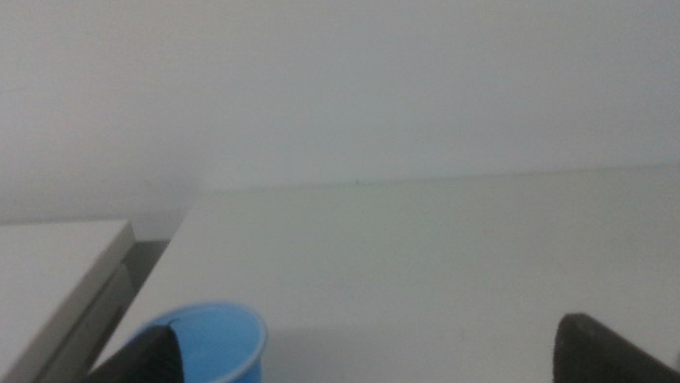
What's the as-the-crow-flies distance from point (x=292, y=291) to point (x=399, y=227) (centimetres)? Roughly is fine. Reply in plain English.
Looks like 13 centimetres.

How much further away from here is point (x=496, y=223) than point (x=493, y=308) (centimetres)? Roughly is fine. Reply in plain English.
The gap is 12 centimetres.

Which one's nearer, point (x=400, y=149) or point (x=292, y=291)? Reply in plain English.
Point (x=292, y=291) is the nearer one.

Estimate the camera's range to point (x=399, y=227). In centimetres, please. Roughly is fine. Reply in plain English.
Roughly 56 centimetres.

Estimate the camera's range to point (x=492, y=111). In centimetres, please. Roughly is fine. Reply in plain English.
Close to 61 centimetres.

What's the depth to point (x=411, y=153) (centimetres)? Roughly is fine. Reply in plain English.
It's roughly 64 centimetres from the lens.

